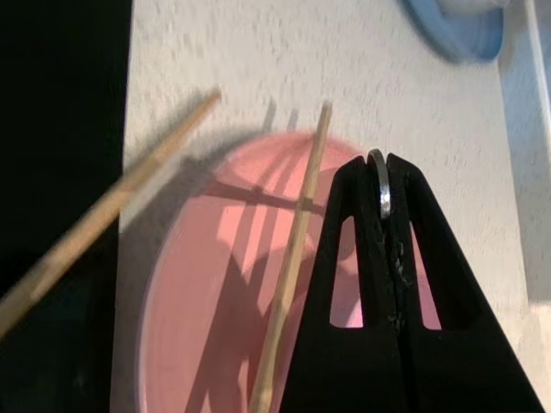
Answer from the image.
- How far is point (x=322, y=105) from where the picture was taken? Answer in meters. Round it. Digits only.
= 0.28
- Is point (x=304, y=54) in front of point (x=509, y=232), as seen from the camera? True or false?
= true
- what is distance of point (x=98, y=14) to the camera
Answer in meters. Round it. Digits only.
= 0.19
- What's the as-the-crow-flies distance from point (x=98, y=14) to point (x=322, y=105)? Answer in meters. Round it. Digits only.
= 0.13
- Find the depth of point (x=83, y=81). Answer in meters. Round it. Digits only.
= 0.19
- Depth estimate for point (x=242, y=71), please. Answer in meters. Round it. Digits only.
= 0.24
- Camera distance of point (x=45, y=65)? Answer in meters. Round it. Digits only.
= 0.18
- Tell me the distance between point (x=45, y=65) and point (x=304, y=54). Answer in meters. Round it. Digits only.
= 0.14
